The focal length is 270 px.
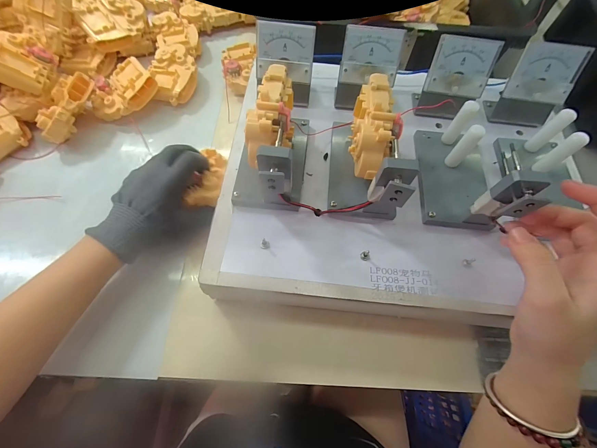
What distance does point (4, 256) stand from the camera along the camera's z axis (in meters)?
0.32

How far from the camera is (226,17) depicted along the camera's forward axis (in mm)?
497

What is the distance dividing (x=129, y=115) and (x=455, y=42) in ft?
1.45

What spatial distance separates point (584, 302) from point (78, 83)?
23.21 inches

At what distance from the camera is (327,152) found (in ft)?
1.04

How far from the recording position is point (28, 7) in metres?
0.39

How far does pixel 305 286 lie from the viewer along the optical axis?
9.90 inches

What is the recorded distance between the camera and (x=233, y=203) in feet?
0.92

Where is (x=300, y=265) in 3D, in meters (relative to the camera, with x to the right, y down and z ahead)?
(0.002, 0.039, 0.259)

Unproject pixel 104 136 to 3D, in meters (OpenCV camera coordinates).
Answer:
(-0.284, -0.128, 0.400)

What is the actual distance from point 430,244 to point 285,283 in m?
0.15

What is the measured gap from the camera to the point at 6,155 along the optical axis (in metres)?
0.37

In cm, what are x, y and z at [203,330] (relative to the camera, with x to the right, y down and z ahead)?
(-10.5, 11.8, 30.2)

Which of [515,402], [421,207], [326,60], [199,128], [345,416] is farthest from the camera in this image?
[199,128]

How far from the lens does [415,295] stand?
25.0 cm

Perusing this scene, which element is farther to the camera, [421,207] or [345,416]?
[345,416]

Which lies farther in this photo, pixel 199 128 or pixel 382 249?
pixel 199 128

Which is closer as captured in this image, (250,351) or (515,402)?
(515,402)

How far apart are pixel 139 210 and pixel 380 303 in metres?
0.26

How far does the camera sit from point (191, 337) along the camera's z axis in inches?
11.72

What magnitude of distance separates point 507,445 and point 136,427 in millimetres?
431

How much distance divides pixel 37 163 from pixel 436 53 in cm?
53.0

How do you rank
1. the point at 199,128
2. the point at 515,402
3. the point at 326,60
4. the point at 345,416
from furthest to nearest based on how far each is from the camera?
the point at 199,128, the point at 345,416, the point at 326,60, the point at 515,402
